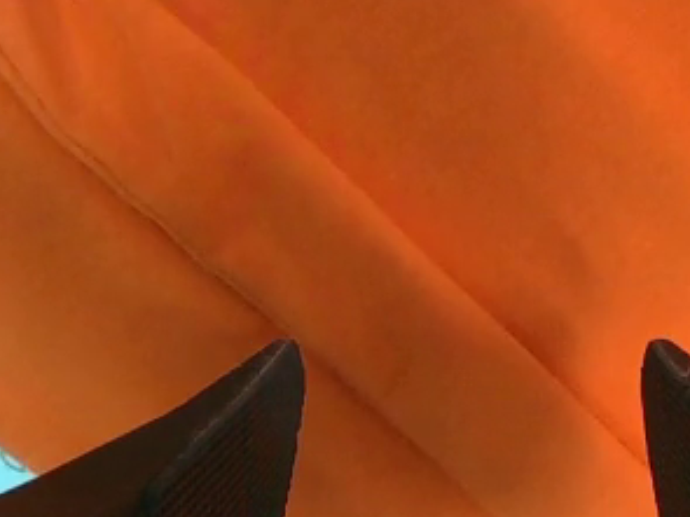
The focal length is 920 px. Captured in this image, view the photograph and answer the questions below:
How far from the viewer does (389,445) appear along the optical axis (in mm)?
177

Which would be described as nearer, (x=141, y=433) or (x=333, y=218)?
(x=141, y=433)

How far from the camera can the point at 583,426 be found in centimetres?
16.8

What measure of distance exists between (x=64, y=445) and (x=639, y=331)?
0.107m

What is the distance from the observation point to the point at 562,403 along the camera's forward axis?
0.167 metres

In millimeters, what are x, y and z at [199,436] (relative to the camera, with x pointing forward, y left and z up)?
(105, 16, -20)

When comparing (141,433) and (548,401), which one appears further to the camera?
(548,401)

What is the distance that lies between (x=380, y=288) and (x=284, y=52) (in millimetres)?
42

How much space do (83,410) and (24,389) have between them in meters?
0.011

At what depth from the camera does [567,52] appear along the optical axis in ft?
0.486

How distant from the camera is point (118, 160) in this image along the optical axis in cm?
15.1

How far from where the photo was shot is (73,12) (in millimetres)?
145

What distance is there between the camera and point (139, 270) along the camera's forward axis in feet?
0.527

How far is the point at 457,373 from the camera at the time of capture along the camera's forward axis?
0.165 m

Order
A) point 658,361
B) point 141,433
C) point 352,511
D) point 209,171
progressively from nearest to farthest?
point 141,433 → point 658,361 → point 209,171 → point 352,511

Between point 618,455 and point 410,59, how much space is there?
85 mm

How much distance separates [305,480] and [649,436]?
0.069m

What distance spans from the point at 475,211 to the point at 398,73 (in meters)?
0.028

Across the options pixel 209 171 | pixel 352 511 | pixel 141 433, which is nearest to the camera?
pixel 141 433

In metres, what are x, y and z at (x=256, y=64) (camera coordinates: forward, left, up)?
(0.149, 0.014, 0.031)

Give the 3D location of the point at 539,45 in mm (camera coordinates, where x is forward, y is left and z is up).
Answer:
(147, -32, 35)

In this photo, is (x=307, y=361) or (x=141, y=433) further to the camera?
(x=307, y=361)

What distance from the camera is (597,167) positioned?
0.510 feet
